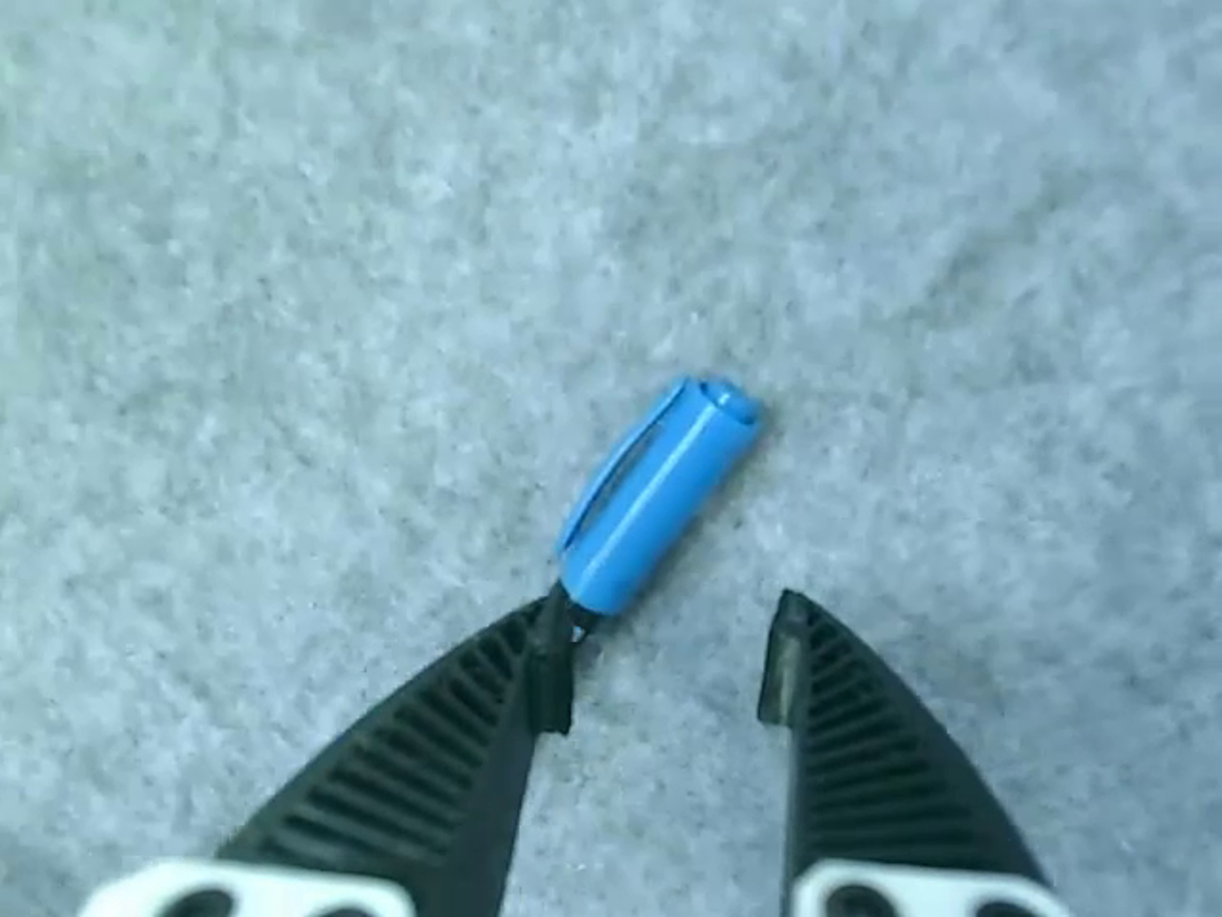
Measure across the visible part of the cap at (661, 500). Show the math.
Actual size ~ 1.6 cm
Endpoints: (608, 459), (690, 523)
Size in pixels = sqrt((690 - 608)**2 + (523 - 459)**2) = 104 px
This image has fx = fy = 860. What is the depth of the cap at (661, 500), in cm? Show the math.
Depth = focal length * actual size / size in pixels = 860 * 1.6 / 104 = 13.2 cm
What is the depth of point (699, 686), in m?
0.150
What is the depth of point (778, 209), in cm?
12.4
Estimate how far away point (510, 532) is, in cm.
14.7
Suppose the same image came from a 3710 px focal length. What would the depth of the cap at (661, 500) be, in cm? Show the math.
Depth = focal length * actual size / size in pixels = 3710 * 1.6 / 104 = 57.1 cm
